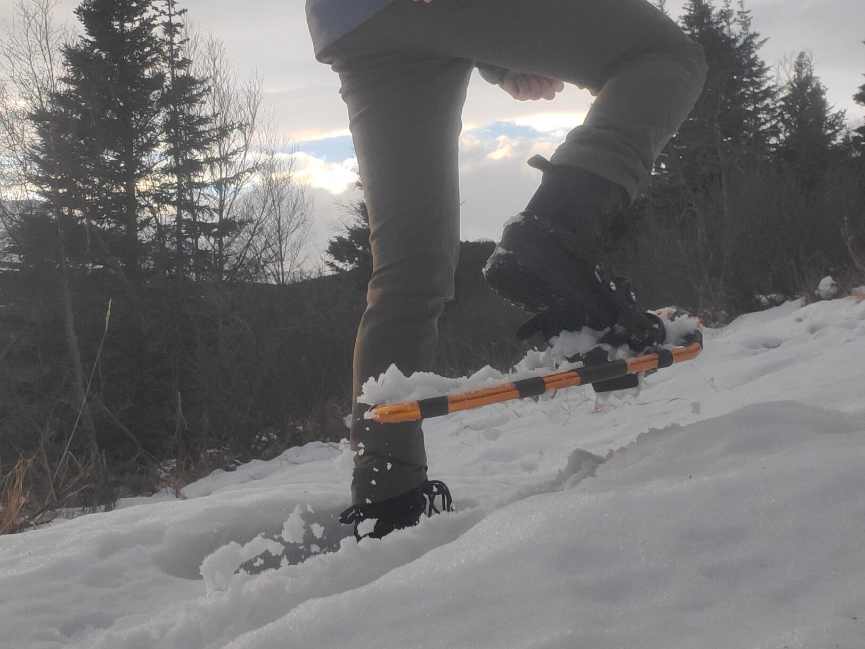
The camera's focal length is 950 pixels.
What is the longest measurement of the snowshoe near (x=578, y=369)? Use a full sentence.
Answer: The estimate for the length of the snowshoe near (x=578, y=369) is 56 cm.
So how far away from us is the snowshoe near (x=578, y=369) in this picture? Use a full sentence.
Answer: Seen from the camera, the snowshoe near (x=578, y=369) lies at a depth of 153 cm.
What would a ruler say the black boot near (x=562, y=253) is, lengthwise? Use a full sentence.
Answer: The longest measurement of the black boot near (x=562, y=253) is around 27 cm.
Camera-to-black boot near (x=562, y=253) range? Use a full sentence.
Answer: From where the picture was taken, the black boot near (x=562, y=253) is about 149 cm away.
